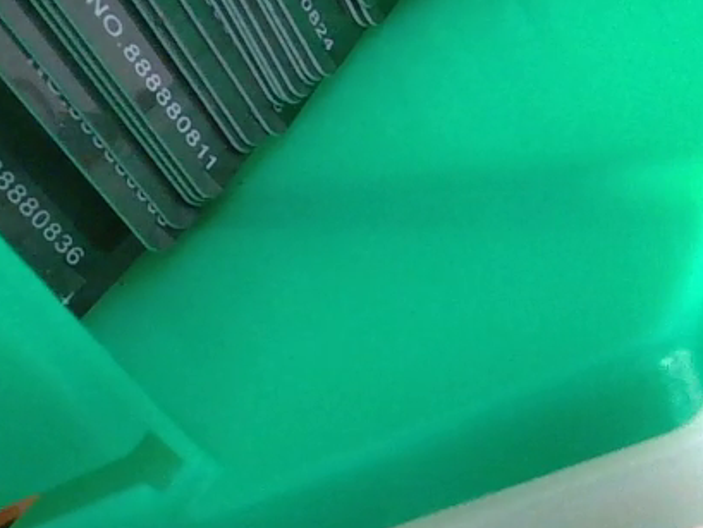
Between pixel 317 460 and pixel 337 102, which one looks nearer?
pixel 317 460

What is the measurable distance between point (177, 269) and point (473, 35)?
0.049 meters

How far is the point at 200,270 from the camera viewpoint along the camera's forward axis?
81 millimetres

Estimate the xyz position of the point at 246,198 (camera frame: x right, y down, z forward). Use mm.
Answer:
(-14, -9, 90)

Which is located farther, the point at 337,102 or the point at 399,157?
the point at 337,102

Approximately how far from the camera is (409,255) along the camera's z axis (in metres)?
0.063

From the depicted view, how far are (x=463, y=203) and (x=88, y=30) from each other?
5.1 centimetres

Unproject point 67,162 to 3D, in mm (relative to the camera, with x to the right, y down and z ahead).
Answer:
(-38, -13, 87)

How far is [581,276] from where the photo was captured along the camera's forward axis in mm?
52

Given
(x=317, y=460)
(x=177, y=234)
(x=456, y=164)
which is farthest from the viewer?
(x=177, y=234)

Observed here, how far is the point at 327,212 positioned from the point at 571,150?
2.7cm

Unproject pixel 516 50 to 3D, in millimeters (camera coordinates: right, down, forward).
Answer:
(19, -25, 83)

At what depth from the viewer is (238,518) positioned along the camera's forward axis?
0.170ft

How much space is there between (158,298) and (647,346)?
57 millimetres

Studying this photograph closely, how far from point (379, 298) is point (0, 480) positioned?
0.036 metres

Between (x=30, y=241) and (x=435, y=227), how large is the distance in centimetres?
5.4

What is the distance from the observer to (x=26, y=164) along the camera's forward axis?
0.084 meters

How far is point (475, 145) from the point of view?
2.82 inches

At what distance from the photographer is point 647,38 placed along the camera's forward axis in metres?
0.071

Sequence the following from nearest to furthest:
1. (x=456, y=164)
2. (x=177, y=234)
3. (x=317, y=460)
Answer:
1. (x=317, y=460)
2. (x=456, y=164)
3. (x=177, y=234)

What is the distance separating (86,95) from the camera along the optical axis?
8.3 centimetres

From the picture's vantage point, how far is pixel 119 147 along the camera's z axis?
86 millimetres

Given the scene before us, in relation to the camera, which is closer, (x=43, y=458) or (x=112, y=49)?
(x=43, y=458)
